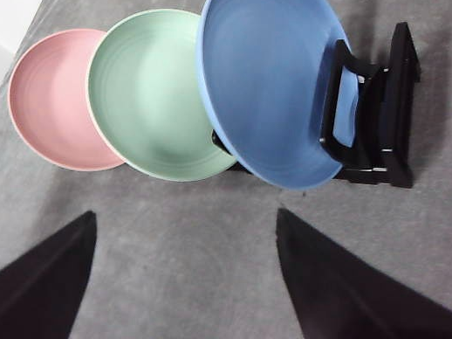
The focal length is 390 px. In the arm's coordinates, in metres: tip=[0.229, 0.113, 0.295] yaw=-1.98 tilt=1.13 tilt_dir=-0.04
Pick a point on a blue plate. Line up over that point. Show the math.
Blue plate: at (270, 85)
Going straight down, the gripper lands at: (398, 338)
Offset right in the image ~ -0.030 m
Offset up in the image ~ 0.196 m
Image right, in the arm's axes = (cos(yaw), sin(yaw)) = (cos(-1.98), sin(-1.98)) = (-0.398, -0.917)
Image up, in the arm's axes = (-sin(yaw), cos(yaw)) = (0.917, -0.398)
Move = offset right * image right + offset up * image up = -0.030 * (-0.398, -0.917) + 0.196 * (0.917, -0.398) = (0.192, -0.050) m
Goal = tip + move = (0.229, 0.113) + (0.192, -0.050) = (0.421, 0.063) m
Distance to move = sqrt(0.192**2 + (-0.050)**2) = 0.198 m
Lined up already (within 0.02 m)? 0.198 >= 0.02, so no
